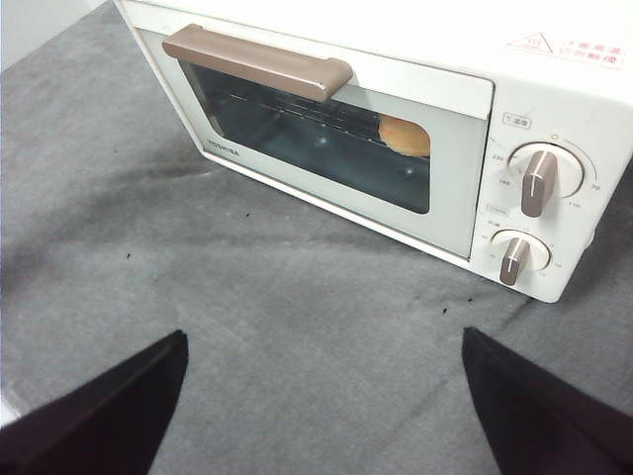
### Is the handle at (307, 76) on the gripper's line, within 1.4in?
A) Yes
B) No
B) No

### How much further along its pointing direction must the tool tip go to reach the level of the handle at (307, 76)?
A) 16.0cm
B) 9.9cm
A) 16.0cm

